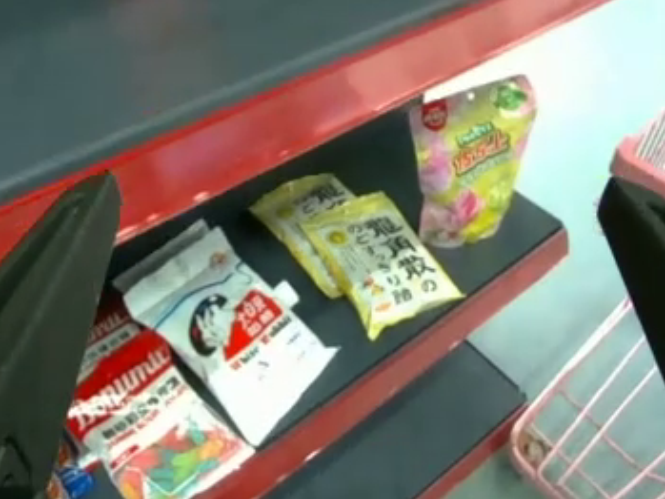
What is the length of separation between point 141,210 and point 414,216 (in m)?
0.57

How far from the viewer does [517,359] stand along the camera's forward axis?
1261mm

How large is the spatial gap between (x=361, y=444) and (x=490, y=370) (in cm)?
27.2

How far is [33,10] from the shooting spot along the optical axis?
409mm

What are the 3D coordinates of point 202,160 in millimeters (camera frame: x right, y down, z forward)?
(-69, -47, 329)

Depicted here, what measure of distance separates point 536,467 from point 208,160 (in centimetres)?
90.1

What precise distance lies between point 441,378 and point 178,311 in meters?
0.59

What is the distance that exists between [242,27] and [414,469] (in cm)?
83.4

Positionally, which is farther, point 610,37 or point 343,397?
point 610,37

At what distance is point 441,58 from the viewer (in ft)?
1.32

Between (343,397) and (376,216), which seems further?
(376,216)

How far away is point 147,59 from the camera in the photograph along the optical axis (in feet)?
1.17

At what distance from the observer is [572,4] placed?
470mm

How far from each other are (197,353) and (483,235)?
39.7cm

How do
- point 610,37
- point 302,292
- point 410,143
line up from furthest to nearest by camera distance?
1. point 610,37
2. point 410,143
3. point 302,292

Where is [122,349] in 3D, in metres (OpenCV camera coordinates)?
(-0.223, 0.107, 0.658)

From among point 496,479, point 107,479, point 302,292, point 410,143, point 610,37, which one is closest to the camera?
point 107,479

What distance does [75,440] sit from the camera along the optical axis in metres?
0.62

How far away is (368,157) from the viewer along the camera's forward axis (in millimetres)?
924

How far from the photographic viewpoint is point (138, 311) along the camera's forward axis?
0.67 metres

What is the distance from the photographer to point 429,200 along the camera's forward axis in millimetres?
768

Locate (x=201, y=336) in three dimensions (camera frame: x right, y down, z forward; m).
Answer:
(-0.141, 0.093, 0.663)

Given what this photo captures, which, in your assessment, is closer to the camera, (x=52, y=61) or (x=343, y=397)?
(x=52, y=61)
